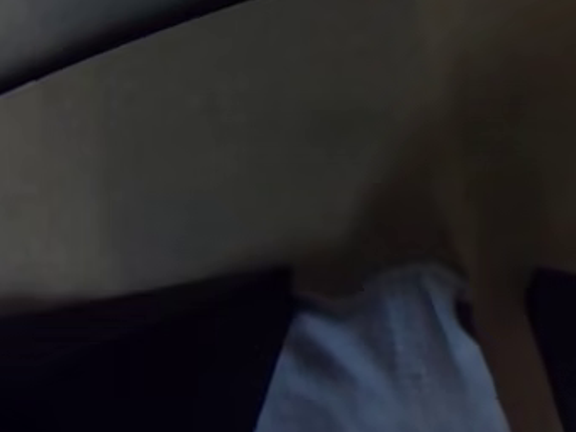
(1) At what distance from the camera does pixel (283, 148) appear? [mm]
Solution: It's about 128 millimetres away.
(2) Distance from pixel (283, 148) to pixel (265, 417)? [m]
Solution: About 0.060 metres, straight-line.
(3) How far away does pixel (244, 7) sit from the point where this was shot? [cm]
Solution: Its depth is about 13.6 centimetres.
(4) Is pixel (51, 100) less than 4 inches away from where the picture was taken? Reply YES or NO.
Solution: NO
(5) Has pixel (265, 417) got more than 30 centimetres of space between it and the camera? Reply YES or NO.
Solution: NO
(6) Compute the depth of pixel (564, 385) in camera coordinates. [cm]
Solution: Estimated at 9.6 centimetres.
